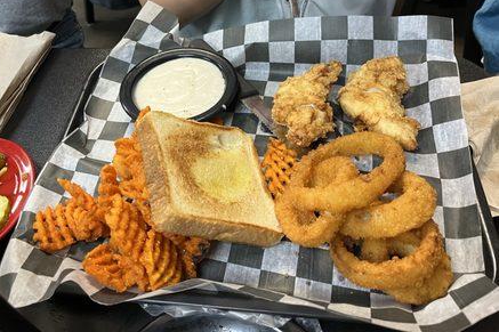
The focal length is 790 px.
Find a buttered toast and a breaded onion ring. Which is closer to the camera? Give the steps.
Buttered toast: at (206, 181), depth ≈ 58.4 cm
Breaded onion ring: at (352, 186), depth ≈ 52.2 cm
Compare the depths: 52.2 < 58.4
Closer: breaded onion ring
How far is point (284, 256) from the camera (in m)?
0.550
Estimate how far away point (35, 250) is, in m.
0.552
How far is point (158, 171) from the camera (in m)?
0.562
